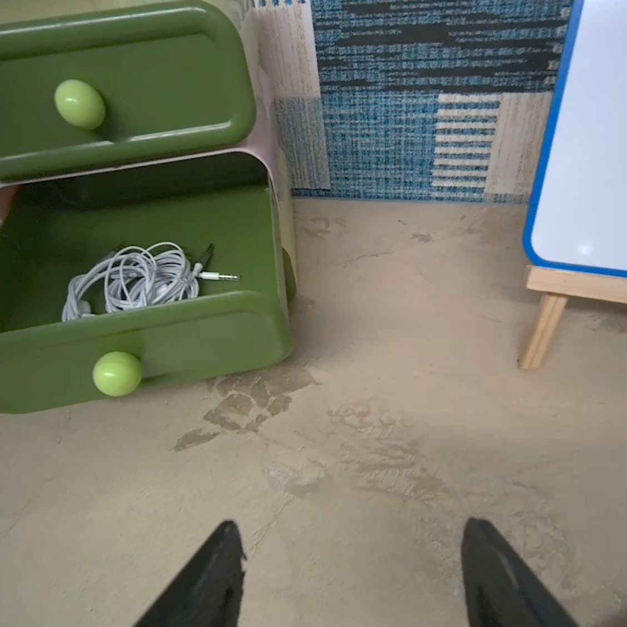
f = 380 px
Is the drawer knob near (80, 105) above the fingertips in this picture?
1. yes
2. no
1

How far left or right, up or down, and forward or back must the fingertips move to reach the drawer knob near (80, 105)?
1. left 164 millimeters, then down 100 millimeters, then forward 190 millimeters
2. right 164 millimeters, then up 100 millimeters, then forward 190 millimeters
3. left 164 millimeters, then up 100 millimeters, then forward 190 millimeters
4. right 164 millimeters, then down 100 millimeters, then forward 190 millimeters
3

